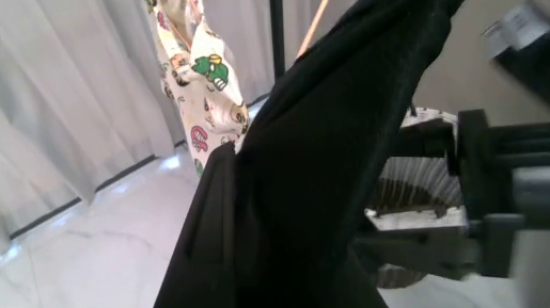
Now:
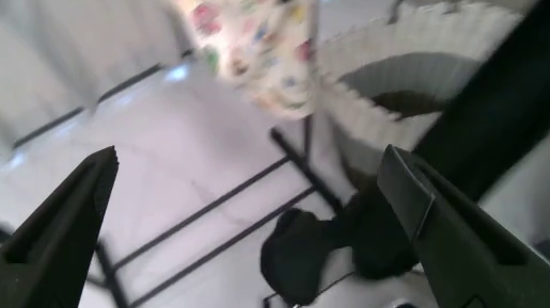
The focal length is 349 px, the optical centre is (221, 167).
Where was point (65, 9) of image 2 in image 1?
[68, 111]
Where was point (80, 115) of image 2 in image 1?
[78, 205]
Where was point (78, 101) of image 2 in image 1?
[76, 192]
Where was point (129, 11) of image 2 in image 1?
[127, 110]
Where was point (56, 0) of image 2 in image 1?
[60, 105]
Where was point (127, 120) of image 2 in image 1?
[123, 209]
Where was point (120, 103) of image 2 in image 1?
[116, 192]
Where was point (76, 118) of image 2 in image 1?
[73, 208]
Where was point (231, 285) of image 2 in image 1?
out of view
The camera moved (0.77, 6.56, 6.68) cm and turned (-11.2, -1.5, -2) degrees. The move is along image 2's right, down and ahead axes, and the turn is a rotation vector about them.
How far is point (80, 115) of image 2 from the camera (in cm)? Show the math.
Same point in image 1: (78, 205)
Lens distortion: small
With the camera's turn undone = (78, 205) rotated by (11.2, 1.5, 2) degrees = (89, 132)
Shift in y = 132 - 115 = 17 px
Pixels from centre = 132 - 167 = -35 px
Depth = (focal length * move down - pixels from centre * move ahead) / shift = (349 * 6.56 - (-35) * 6.68) / 17 = (2289.44 - (-233.8)) / 17 = 2523.24 / 17 = 148.4 cm
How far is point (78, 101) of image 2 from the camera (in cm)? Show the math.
Same point in image 1: (76, 192)
Lens distortion: small
With the camera's turn undone = (76, 192) rotated by (11.2, 1.5, 2) degrees = (86, 119)
Shift in y = 119 - 101 = 18 px
Pixels from centre = 119 - 167 = -48 px
Depth = (focal length * move down - pixels from centre * move ahead) / shift = (349 * 6.56 - (-48) * 6.68) / 18 = (2289.44 - (-320.64)) / 18 = 2610.08 / 18 = 145.0 cm
